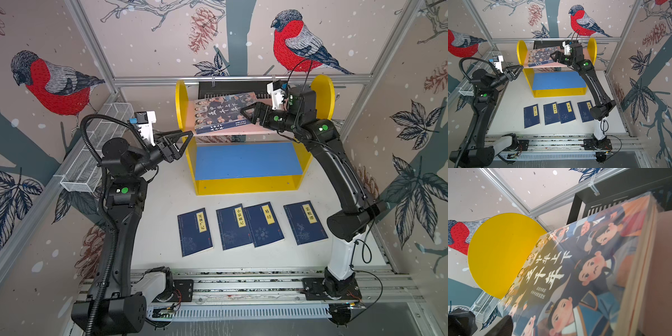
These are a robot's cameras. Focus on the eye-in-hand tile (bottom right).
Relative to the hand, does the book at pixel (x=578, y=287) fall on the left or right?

Right.

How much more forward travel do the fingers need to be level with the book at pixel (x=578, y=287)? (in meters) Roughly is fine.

Around 0.02 meters.

